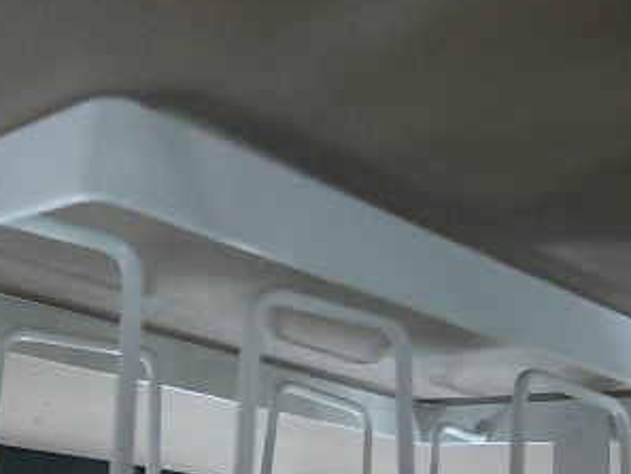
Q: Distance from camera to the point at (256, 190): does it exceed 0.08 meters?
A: yes
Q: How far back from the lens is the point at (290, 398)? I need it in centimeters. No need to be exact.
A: I'd estimate 31 centimeters.
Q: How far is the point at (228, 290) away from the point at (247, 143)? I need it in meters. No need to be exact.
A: ~0.09 meters
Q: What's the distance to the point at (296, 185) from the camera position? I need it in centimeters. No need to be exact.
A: Looks like 15 centimeters.
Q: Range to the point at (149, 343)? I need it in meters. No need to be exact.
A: It's 0.28 meters away.
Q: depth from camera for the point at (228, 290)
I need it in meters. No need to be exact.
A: 0.22 meters, roughly.
